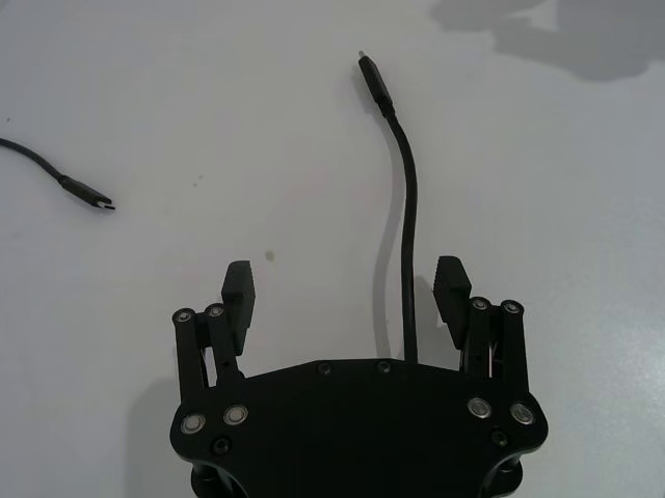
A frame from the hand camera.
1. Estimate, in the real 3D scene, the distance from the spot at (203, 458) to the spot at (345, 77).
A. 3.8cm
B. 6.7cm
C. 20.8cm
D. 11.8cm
C
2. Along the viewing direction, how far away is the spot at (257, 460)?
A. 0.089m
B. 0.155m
A
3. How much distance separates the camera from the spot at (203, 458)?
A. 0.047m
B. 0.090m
B
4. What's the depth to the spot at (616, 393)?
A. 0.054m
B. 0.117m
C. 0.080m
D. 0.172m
D
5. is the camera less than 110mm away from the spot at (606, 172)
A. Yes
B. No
B
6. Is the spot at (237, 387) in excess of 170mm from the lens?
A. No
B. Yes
A
